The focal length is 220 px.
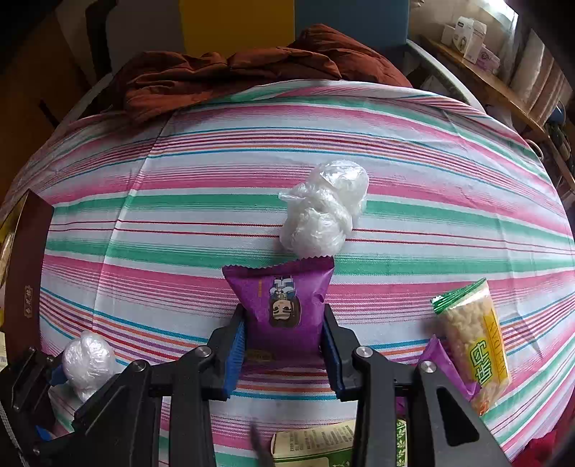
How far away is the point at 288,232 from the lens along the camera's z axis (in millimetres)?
120

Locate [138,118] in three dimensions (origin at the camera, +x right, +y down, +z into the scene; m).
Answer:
(-0.148, -0.136, 0.160)

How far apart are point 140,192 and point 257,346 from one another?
161 millimetres

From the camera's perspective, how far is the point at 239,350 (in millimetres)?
91

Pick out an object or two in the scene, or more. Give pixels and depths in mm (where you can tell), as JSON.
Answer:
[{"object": "purple packet", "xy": [283, 305], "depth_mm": 99}, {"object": "green-and-cream box", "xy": [312, 445]}, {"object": "clear snack bar", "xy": [474, 345]}]

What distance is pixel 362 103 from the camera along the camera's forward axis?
19.5 centimetres

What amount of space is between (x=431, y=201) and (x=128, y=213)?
0.255m

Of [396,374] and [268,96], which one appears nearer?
[396,374]

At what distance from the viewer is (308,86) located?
0.196 m

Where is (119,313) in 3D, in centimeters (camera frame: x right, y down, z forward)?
(-11.8, 4.5, 12.3)

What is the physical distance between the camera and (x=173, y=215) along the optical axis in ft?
0.494

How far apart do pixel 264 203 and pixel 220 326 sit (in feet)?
0.284

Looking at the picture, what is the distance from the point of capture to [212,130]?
0.183 meters

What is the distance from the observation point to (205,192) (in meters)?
0.157

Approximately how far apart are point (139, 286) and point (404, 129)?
28.0cm

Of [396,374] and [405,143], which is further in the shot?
[405,143]

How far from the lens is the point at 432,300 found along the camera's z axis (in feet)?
0.380

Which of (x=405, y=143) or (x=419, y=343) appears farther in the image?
(x=405, y=143)
